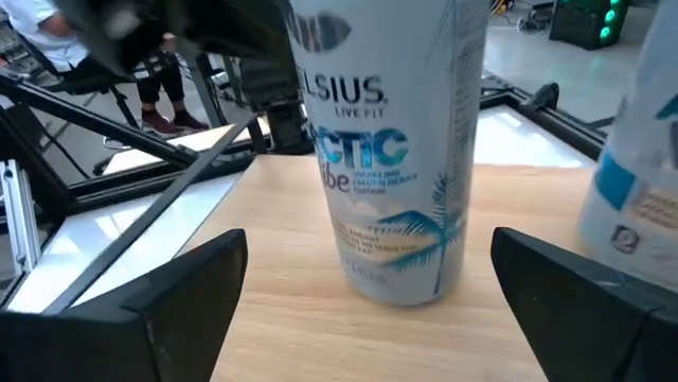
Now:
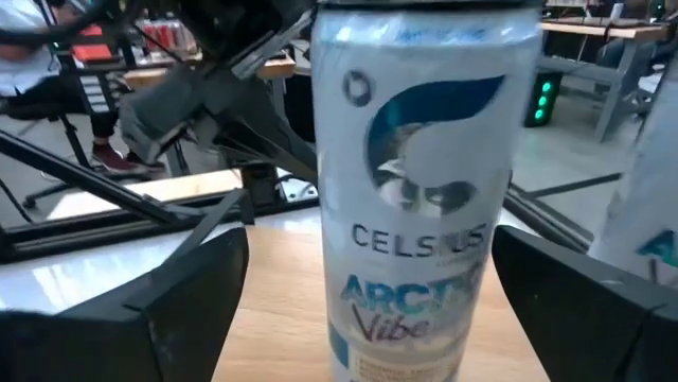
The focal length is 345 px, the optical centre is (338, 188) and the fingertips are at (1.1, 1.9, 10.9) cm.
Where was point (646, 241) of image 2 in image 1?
[664, 105]
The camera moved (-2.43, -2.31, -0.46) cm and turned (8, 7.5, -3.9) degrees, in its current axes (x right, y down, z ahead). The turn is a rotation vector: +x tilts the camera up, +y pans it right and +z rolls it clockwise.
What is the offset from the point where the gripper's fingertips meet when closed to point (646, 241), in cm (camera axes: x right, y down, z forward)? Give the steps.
Same point in image 1: (664, 105)
Lens distortion: small
With the camera's turn undone = (664, 105) rotated by (-8, -7.5, 3.9) degrees = (586, 179)
Parallax in y = 179 - 241 = -62 px
Pixels from centre = 179 - 188 = -9 px
Depth = (focal length * move down - pixels from centre * move ahead) / parallax = (345 * (-2.31) - (-9) * (-0.46)) / (-62) = (-796.95 - 4.14) / (-62) = -801.09 / (-62) = 12.9 cm
Right of the camera ≈ 11.7 cm
Down from the camera ≈ 2.0 cm
Offset = (right, down, depth) - fingertips = (11.7, 2.0, 12.9) - (1.1, 1.9, 10.9) = (10.6, 0.1, 2.0) cm
Between the fingers? no
